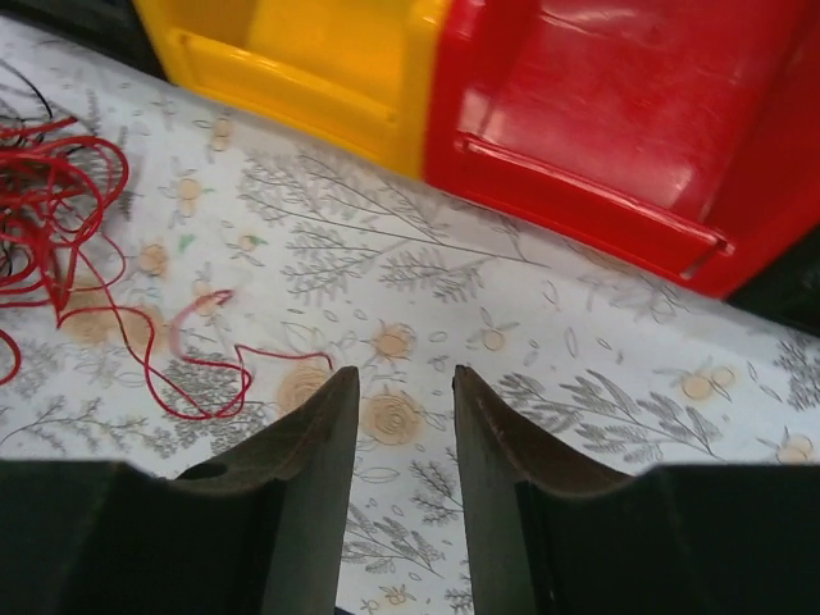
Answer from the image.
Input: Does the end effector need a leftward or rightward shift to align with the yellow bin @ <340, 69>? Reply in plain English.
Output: Measured against the claw, the yellow bin @ <340, 69> lies left.
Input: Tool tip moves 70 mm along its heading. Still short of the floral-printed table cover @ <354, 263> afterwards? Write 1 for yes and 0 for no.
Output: 1
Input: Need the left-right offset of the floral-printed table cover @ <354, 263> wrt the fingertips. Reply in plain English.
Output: With respect to the gripper tips, the lateral displacement of the floral-printed table cover @ <354, 263> is 2.6 cm to the left.
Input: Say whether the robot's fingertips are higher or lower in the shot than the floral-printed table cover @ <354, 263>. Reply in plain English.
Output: The robot's fingertips are lower in the shot.
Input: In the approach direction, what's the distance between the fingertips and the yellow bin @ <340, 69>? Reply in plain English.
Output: The remaining forward travel before the fingers are even with the yellow bin @ <340, 69> is 15.0 cm.
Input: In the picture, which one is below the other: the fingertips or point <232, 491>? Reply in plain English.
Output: Point <232, 491> appears below the fingertips in the picture.
